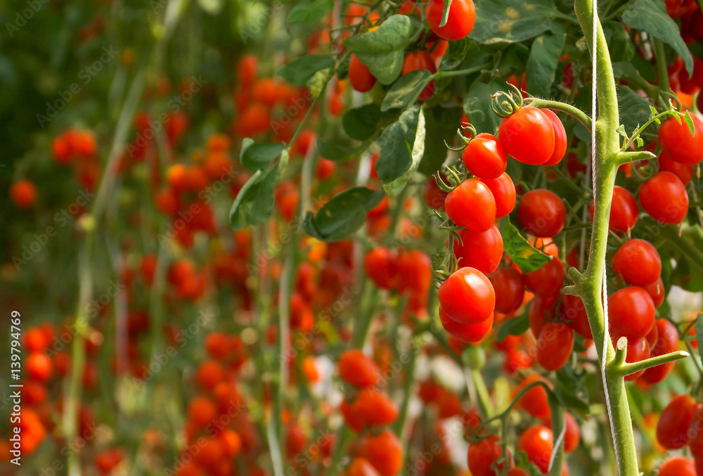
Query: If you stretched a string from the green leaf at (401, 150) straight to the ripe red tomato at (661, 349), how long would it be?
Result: 21.2 cm
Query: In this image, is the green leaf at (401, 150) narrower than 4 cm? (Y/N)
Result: Y
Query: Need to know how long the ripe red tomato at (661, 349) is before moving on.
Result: 3.8 cm
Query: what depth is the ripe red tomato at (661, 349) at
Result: 58.7 cm
